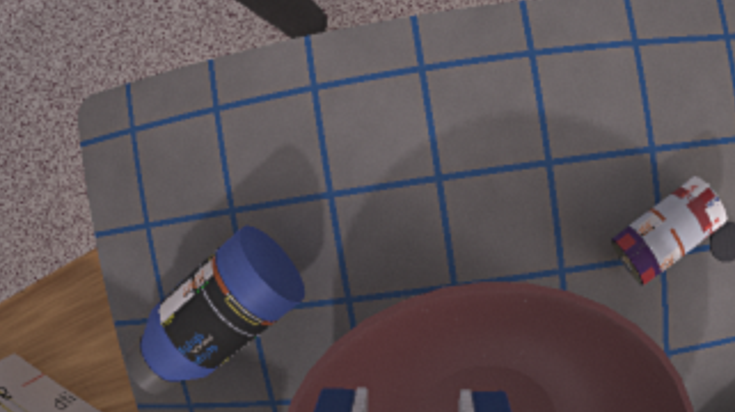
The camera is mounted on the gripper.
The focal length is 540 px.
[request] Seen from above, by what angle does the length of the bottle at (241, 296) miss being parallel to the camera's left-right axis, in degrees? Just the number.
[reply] 39
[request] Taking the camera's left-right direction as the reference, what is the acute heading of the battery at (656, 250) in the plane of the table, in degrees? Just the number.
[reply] 37
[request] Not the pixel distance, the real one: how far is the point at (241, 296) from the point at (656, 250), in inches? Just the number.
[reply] 7
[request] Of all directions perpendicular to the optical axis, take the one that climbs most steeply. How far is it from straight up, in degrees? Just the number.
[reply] 79
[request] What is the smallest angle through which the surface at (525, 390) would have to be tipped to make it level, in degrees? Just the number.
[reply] 0
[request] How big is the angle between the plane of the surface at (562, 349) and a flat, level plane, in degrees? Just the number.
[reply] 36
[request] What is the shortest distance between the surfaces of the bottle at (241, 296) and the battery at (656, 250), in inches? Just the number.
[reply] 6
